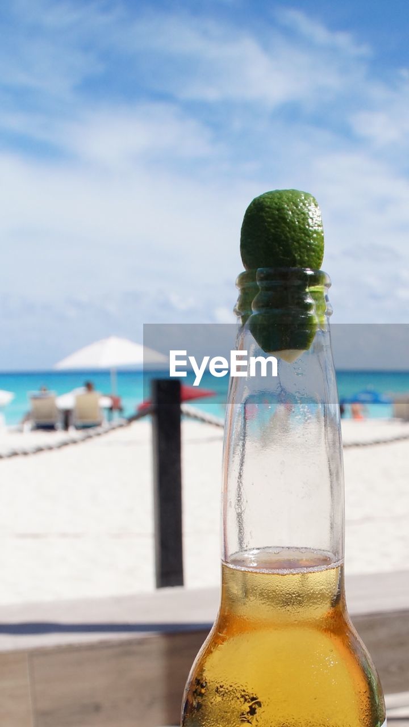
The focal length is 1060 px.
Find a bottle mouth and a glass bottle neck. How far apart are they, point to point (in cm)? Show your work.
Bottle mouth: pixel (281, 285), depth ≈ 30.5 cm
Glass bottle neck: pixel (284, 462), depth ≈ 30.7 cm
Offset in the image plane ≈ 5.2 cm
Depth offset = 30.7 - 30.5 = 0.2 cm
Distance = sqrt(offset in the image plane^2 + depth offset^2) = sqrt(5.2^2 + 0.2^2) = 5.2 cm
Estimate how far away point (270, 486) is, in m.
0.31
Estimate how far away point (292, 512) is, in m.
0.31
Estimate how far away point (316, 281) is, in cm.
30.7
